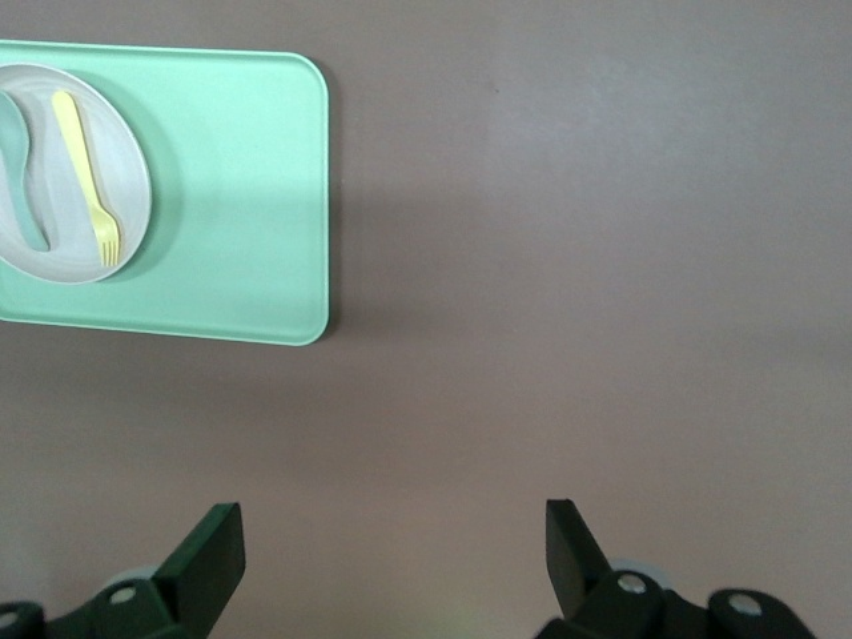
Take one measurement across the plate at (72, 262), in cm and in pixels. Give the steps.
Real size ~ 19.3 cm
Opposite edges: (75, 77), (75, 282)
Apparent size = 282 - 77 = 205 px
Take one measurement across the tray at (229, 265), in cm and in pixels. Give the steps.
Real size ~ 27.0 cm
Opposite edges: (157, 331), (170, 48)
Apparent size = sqrt((170 - 157)**2 + (331 - 48)**2) = 283 px
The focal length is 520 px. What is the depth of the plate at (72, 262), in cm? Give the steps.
Distance = focal length * real size / apparent size = 520 * 19.3 / 205 = 49.0 cm
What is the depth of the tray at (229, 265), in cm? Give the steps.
Distance = focal length * real size / apparent size = 520 * 27.0 / 283 = 49.6 cm
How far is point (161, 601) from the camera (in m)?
0.11
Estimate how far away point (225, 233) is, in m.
0.49
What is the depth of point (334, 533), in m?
0.59
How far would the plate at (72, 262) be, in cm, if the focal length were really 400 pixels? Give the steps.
Distance = focal length * real size / apparent size = 400 * 19.3 / 205 = 37.7 cm
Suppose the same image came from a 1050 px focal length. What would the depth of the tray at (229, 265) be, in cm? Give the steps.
Distance = focal length * real size / apparent size = 1050 * 27.0 / 283 = 100.2 cm
